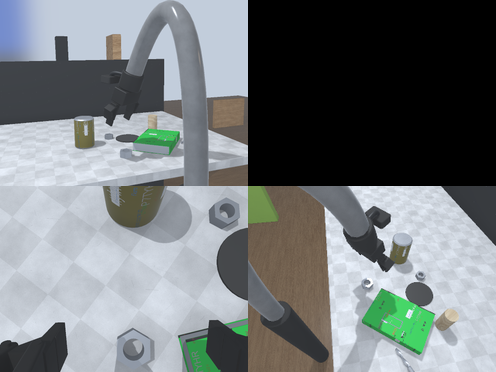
What translation, sideways and vertical only, points the jaws at the nut at pixel [137, 358]? Report lengths in m. Roughly is fine. Reply in plain English.
In the wrist camera view, aligning the jaws with the nut at pixel [137, 358] takes a move of 0.01 meters right and 0.08 meters down.
0.03 meters forward along the gripper axis — would that still leave it short of the nut at pixel [137, 358]?
Yes
